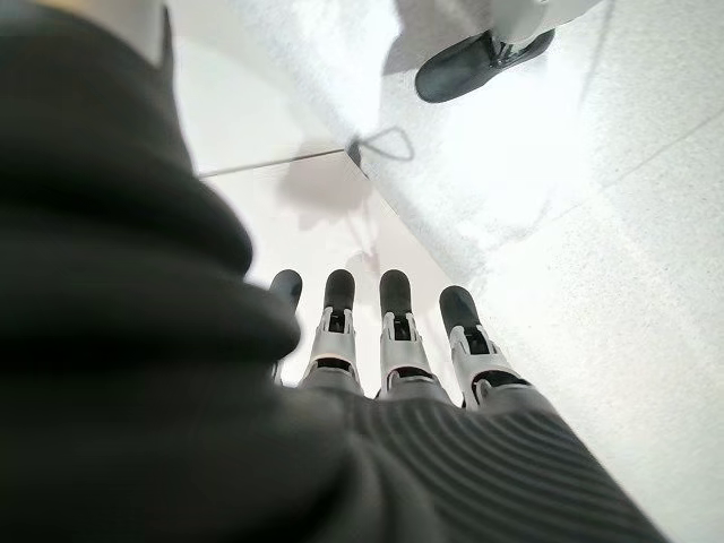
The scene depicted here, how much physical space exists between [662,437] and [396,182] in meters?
0.635

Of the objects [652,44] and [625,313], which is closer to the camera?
[652,44]

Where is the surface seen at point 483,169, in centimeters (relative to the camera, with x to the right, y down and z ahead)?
(23.0, -16.2, 51.3)

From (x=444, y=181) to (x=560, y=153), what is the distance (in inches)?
6.30

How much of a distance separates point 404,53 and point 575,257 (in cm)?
40.2

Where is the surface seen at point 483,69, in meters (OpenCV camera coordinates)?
(0.199, -0.272, 0.444)

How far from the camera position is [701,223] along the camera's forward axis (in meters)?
0.455

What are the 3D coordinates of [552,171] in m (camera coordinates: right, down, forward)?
(0.319, -0.151, 0.489)

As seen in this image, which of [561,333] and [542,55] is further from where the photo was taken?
[561,333]

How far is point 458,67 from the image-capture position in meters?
0.451

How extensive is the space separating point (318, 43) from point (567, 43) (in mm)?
344

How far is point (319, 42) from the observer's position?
519mm

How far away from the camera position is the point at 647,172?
0.455m

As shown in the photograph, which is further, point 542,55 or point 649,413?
point 649,413

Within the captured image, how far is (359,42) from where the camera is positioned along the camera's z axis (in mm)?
504

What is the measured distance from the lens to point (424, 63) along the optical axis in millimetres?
478

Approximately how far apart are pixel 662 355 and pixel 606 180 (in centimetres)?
30.2

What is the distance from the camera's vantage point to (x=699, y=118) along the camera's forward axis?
1.365 feet

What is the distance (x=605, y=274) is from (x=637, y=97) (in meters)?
0.246

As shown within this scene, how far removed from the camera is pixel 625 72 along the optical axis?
0.425 m

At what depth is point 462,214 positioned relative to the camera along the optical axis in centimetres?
54.4
